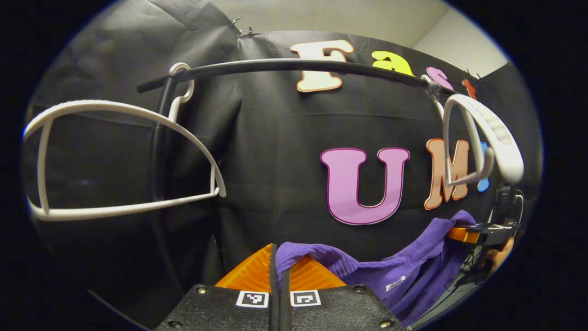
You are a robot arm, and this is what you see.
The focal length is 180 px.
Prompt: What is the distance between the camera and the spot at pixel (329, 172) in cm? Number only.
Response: 52

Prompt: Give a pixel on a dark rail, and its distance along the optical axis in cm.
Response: (285, 66), 17 cm

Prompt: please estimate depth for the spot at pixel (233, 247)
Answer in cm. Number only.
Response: 46

